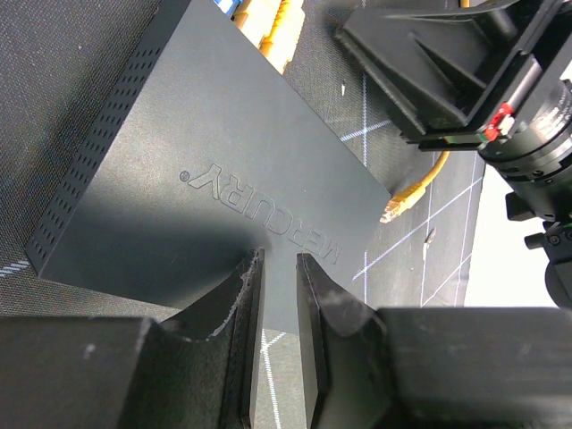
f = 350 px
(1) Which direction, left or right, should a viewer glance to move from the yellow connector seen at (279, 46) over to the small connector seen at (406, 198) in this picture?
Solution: right
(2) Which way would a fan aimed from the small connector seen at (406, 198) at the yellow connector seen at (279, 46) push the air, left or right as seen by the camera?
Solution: left
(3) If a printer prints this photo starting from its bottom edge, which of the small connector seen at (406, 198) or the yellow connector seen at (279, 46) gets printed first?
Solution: the small connector
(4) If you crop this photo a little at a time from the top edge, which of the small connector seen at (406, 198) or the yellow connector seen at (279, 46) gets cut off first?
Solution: the yellow connector
